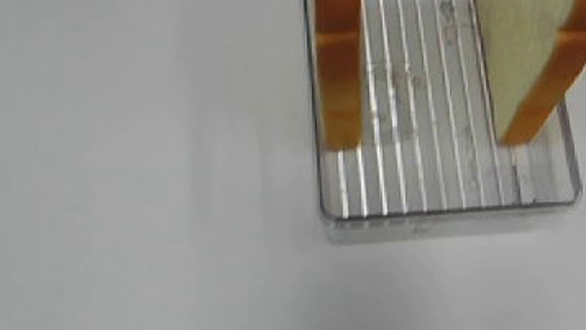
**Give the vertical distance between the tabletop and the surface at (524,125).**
approximately 27 mm

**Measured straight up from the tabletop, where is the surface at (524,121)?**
approximately 33 mm

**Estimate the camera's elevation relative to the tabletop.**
approximately 414 mm

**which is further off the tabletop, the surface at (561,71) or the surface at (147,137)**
the surface at (561,71)

